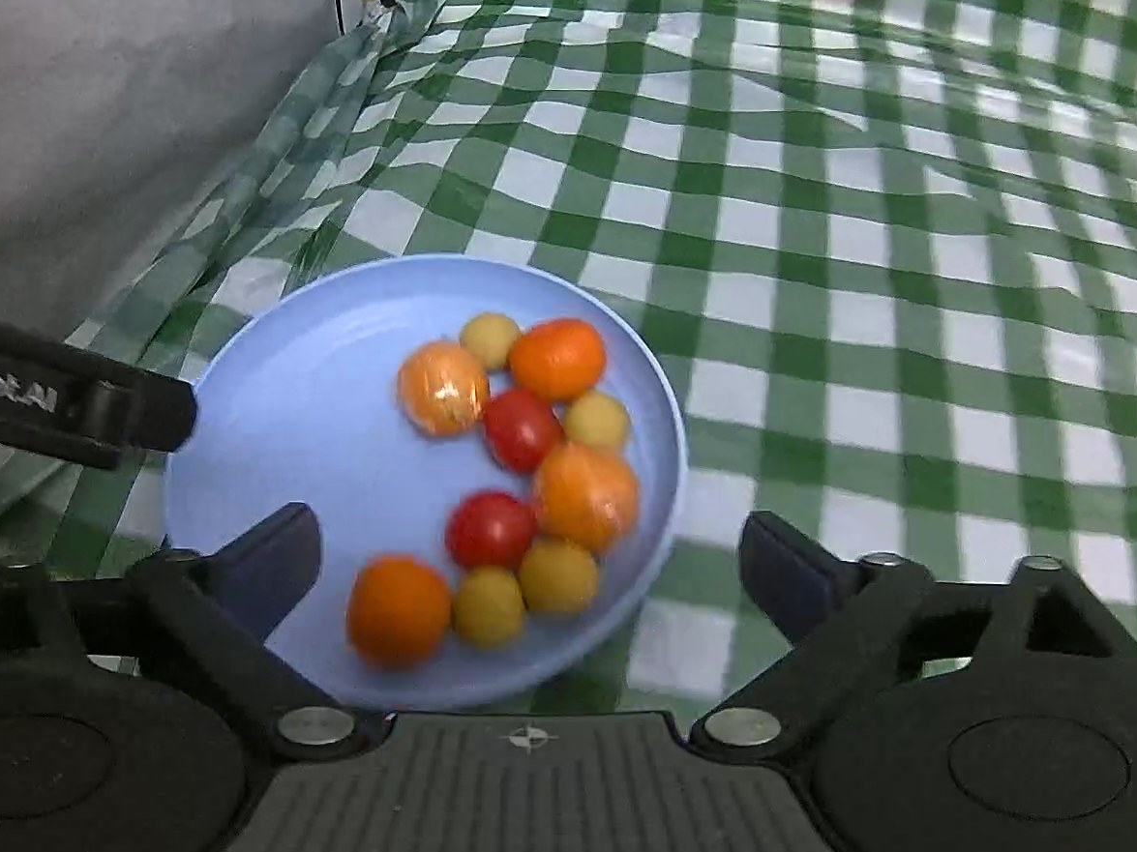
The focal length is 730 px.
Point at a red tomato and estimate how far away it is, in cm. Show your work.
Pixel: (491, 529)
Edges: (446, 529), (536, 529)
Size in the image = 536 - 446 = 90 px
True size ≈ 3.1 cm
Depth = focal length × true size / size in the image = 730 × 3.1 / 90 = 25.1 cm
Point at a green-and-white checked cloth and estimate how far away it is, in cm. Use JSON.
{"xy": [888, 49], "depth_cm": 47.1}
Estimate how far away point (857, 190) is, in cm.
38.1
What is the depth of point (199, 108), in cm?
38.2
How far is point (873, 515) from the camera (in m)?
0.26
